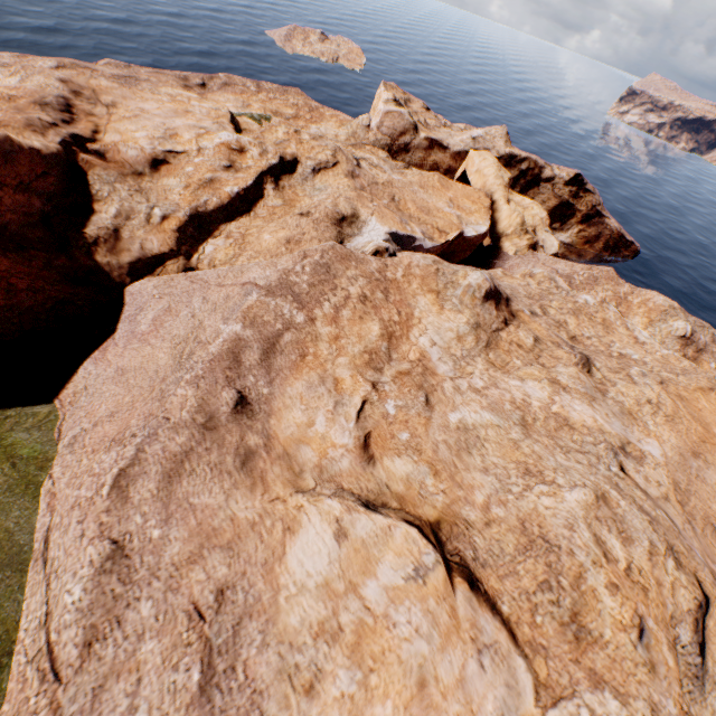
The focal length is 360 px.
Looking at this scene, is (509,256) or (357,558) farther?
(509,256)

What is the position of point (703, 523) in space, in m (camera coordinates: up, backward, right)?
(-8.73, -18.94, 18.26)

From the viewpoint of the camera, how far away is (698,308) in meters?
59.5

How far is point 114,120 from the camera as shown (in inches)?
1232

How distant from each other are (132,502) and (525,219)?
51881 millimetres

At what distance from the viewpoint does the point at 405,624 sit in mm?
12297

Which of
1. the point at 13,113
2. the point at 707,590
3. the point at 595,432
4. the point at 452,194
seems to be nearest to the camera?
the point at 707,590

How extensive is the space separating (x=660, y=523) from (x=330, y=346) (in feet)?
58.8

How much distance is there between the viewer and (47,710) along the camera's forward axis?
927cm

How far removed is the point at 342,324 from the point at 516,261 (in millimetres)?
31735

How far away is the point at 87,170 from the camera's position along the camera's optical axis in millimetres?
25516

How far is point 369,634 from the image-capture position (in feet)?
38.9

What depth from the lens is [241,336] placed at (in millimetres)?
18234

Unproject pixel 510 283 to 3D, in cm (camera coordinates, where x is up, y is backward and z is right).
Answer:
(710, -3419, 1458)

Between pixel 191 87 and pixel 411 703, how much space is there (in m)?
60.3

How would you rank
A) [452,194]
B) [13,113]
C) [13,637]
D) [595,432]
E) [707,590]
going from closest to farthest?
[13,637] → [707,590] → [595,432] → [13,113] → [452,194]

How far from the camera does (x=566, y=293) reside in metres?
33.7

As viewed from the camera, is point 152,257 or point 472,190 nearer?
point 152,257

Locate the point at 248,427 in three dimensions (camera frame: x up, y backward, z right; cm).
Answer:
(-315, -1614, -492)

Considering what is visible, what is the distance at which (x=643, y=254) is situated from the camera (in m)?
68.1

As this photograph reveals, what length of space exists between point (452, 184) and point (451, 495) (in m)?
40.7

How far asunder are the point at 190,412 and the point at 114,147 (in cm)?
2628

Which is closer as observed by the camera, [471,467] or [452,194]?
[471,467]
